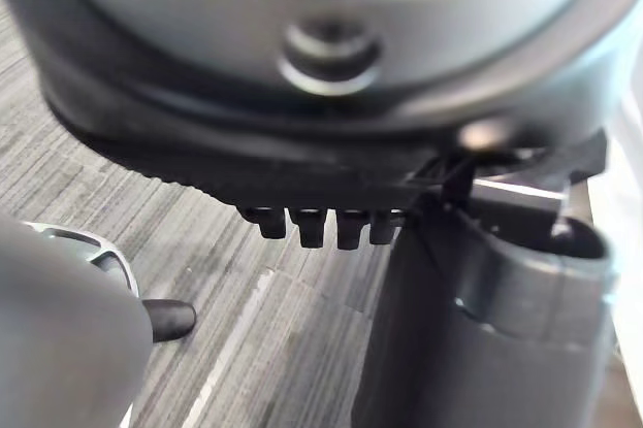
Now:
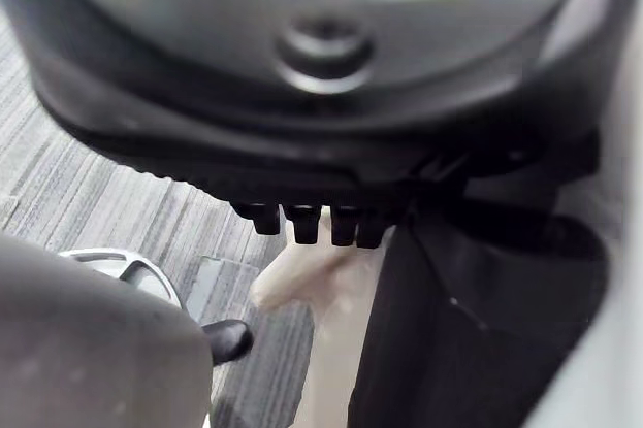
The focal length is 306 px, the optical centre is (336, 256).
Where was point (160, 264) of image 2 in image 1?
[224, 264]
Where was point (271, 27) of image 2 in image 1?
moved
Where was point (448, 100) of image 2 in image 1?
moved
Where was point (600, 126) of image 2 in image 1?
moved
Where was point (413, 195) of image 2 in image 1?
on the gripper
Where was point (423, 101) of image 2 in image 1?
moved
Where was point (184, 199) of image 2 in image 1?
hidden
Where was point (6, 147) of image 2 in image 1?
hidden
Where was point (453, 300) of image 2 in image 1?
on the gripper
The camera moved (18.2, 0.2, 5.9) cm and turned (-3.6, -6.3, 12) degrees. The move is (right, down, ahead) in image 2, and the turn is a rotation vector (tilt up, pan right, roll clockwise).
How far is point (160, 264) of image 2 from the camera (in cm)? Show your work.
In image 1: (224, 264)
Lens distortion: small
With the camera's turn undone = (224, 264) rotated by (3.6, 6.3, -12) degrees = (263, 264)
Parallax in x = 263 - 160 = 103 px
Pixels from centre = 263 - 336 = -73 px
Depth = (focal length * move right - pixels from centre * move ahead) / parallax = (306 * 18.2 - (-73) * 5.9) / 103 = (5569.2 - (-430.7)) / 103 = 5999.9 / 103 = 58.3 cm
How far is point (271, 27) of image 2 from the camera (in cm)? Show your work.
In image 1: it moved, so can't triangulate
Depth by eye ~ 4.1 cm
